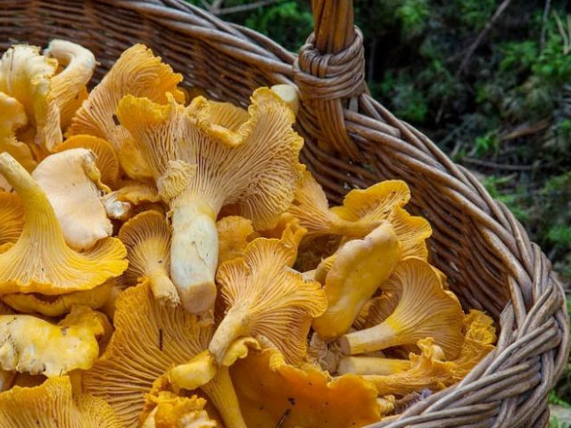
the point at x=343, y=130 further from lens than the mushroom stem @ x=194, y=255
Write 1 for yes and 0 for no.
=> 1
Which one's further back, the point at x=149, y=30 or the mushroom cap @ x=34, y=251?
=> point at x=149, y=30
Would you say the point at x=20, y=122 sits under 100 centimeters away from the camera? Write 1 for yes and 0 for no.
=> 1
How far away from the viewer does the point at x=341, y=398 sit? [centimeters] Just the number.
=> 47.6
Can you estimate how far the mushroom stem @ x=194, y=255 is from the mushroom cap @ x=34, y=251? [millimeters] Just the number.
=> 58
